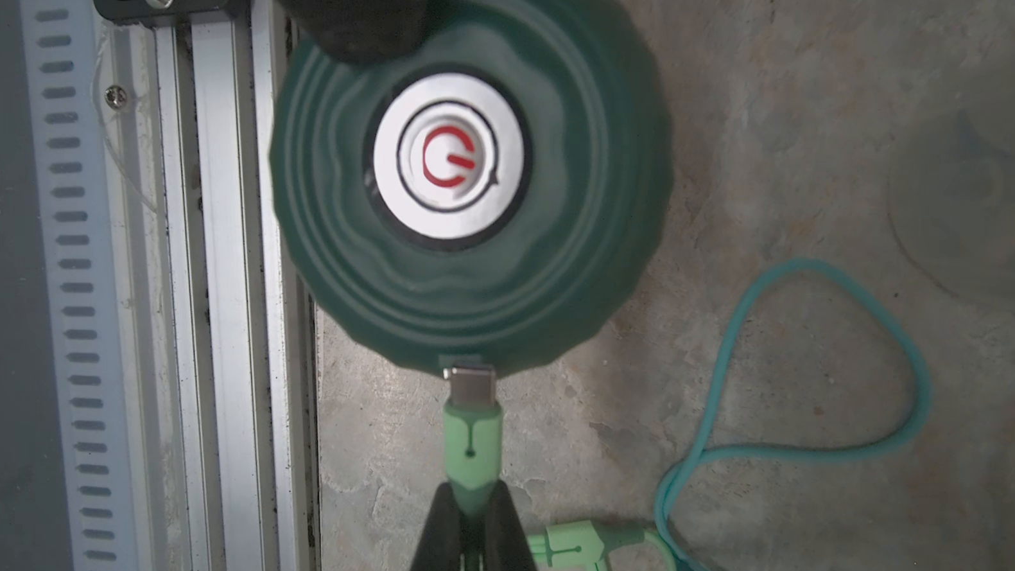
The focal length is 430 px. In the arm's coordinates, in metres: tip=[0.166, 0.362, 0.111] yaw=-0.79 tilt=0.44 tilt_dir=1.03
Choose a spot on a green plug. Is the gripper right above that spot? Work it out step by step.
Green plug: pixel (474, 433)
Spot straight below the gripper: (497, 369)
Offset right in the picture ≈ 0.002 m
Offset up in the picture ≈ 0.021 m, ignoring height (the point only appears below the landing spot because of the viewpoint)
Picture right, in the arm's axes = (cos(yaw), sin(yaw)) = (cos(-0.79), sin(-0.79)) = (0.704, -0.710)
Picture up, in the arm's axes = (-sin(yaw), cos(yaw)) = (0.710, 0.704)
Move = offset right * picture right + offset up * picture up = 0.002 * (0.704, -0.710) + 0.021 * (0.710, 0.704) = (0.016, 0.013) m
Target = tip + move = (0.166, 0.362) + (0.016, 0.013) = (0.182, 0.375) m
Length of the move = sqrt(0.016^2 + 0.013^2) = 0.021 m
Lined up (within 0.02 m)? 0.021 >= 0.02, so no
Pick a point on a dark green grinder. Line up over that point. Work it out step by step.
Dark green grinder: pixel (471, 280)
Spot straight below the gripper: (497, 369)
Offset right in the picture ≈ 0.002 m
Offset up in the picture ≈ 0.047 m
Picture right, in the arm's axes = (cos(yaw), sin(yaw)) = (cos(-0.79), sin(-0.79)) = (0.704, -0.710)
Picture up, in the arm's axes = (-sin(yaw), cos(yaw)) = (0.710, 0.704)
Move = offset right * picture right + offset up * picture up = 0.002 * (0.704, -0.710) + 0.047 * (0.710, 0.704) = (0.035, 0.032) m
Target = tip + move = (0.166, 0.362) + (0.035, 0.032) = (0.201, 0.394) m
Length of the move = sqrt(0.035^2 + 0.032^2) = 0.047 m
Lined up before the move (within 0.02 m)? 0.047 >= 0.02, so no
